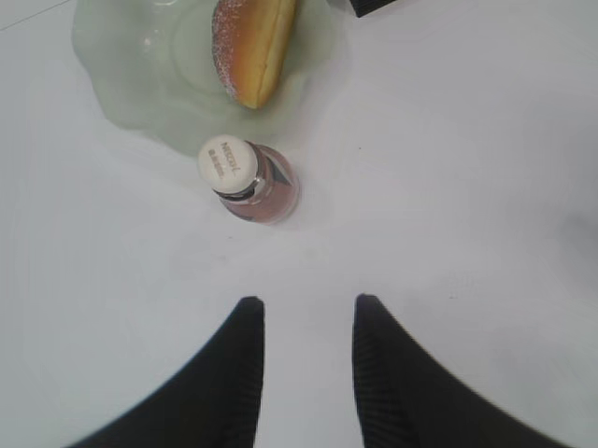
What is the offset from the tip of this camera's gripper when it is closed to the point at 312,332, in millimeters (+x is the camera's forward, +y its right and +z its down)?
(282, 9, 76)

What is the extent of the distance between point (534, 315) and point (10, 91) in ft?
1.698

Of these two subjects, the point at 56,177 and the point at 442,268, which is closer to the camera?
the point at 442,268

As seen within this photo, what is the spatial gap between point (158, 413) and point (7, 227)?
44.8 centimetres

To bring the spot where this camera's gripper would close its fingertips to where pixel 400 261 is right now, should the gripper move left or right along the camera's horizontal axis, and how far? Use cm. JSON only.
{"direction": "right", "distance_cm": 8.5}

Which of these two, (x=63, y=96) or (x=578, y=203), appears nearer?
(x=578, y=203)

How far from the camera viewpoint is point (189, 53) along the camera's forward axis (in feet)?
1.395

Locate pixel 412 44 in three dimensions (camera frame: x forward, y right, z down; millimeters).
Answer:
(410, 100, -146)

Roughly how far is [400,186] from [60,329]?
335 millimetres

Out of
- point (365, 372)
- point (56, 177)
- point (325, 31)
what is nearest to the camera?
point (365, 372)

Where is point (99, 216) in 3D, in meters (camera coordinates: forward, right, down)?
(0.428, -0.185, 0.006)

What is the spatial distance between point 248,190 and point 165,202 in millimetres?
180

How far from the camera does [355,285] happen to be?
1.315 ft

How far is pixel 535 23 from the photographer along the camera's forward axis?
0.400m

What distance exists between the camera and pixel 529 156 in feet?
1.290

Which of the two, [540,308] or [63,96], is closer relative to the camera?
[540,308]

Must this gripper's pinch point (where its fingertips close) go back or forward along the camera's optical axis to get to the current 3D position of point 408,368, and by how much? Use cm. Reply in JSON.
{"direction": "back", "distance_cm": 3.7}

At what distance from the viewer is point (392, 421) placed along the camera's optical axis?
7.9cm

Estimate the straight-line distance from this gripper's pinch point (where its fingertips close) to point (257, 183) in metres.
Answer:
0.161

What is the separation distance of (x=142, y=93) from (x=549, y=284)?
381mm

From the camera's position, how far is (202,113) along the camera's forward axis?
0.416 m

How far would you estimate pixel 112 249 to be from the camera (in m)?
0.425

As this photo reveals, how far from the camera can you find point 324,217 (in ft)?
1.336

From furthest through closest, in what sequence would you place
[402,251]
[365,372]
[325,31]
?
[402,251]
[325,31]
[365,372]

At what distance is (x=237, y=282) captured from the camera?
41.1 centimetres

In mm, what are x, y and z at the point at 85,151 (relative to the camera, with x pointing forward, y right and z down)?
(434, -200, -54)

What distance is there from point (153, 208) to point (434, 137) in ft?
0.854
